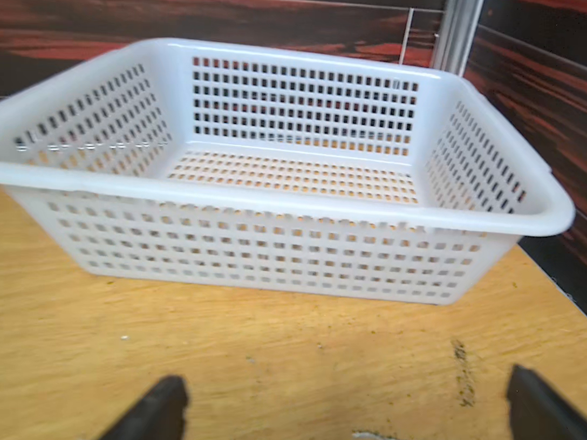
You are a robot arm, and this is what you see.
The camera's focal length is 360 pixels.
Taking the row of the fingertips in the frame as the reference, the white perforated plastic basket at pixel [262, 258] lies above it.
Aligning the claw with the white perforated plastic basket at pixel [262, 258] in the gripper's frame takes 5 cm left and 5 cm down.
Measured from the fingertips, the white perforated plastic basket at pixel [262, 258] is 14 cm away.
